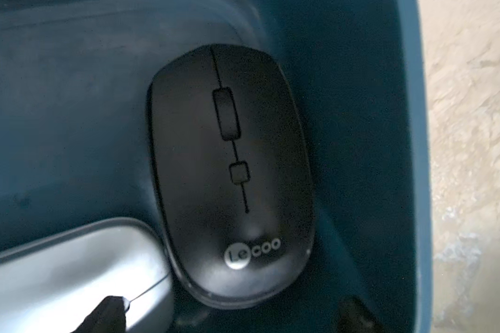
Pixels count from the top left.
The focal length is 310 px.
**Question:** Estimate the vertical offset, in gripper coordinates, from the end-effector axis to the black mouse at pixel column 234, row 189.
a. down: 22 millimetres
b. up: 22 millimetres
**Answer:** b

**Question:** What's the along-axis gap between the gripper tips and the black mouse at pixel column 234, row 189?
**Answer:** 27 millimetres.

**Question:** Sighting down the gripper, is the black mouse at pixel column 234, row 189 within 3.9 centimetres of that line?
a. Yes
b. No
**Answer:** a

